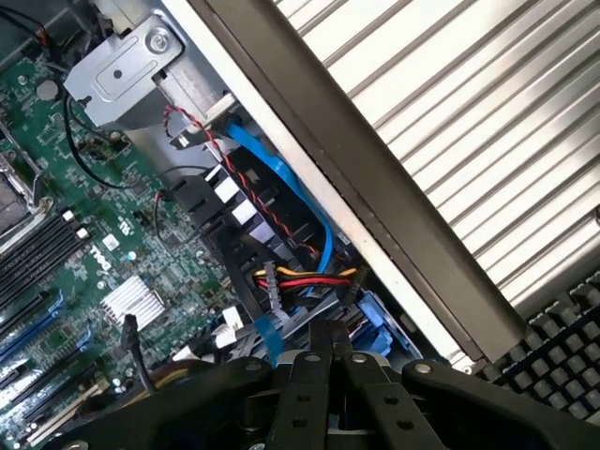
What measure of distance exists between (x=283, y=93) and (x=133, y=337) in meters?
0.222

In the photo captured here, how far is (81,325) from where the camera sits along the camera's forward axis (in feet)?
1.170

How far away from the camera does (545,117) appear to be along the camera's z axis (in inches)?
14.49

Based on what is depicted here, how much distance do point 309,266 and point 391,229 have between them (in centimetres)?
8.7

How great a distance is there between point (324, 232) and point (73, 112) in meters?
0.274

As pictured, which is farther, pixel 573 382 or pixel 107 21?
pixel 573 382

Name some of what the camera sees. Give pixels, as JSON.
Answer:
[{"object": "cables", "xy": [300, 278]}]

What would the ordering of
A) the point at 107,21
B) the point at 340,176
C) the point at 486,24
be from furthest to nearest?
the point at 486,24 → the point at 107,21 → the point at 340,176

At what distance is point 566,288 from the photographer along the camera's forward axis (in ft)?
1.177

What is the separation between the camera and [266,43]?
0.632 ft

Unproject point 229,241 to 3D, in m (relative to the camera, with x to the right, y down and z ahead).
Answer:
(-0.039, 0.007, 0.204)

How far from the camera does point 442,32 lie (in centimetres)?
36.5

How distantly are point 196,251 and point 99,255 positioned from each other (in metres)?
0.094

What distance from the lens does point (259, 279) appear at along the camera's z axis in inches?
7.23

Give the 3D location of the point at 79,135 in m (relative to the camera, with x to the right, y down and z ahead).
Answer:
(-0.210, -0.089, 0.349)

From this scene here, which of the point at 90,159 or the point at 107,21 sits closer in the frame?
the point at 107,21

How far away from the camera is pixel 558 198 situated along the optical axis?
372mm

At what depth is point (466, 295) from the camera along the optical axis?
0.643 feet
